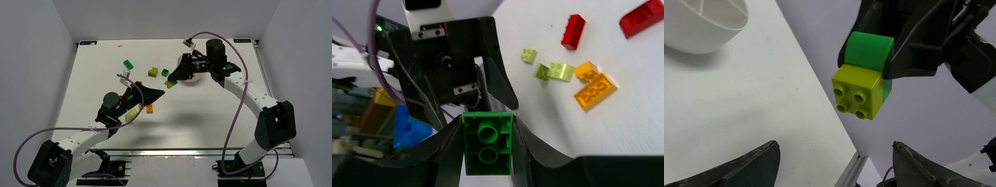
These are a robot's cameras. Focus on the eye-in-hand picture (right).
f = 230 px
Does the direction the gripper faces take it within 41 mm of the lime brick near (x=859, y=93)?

yes

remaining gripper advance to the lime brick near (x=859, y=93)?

Roughly 2.9 cm.

